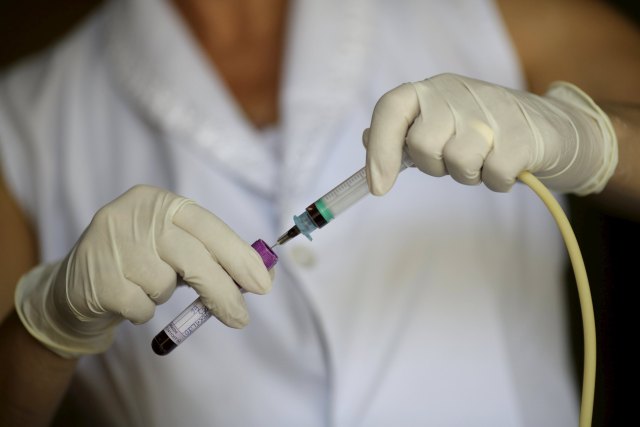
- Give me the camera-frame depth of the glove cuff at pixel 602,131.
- 24.0 in.
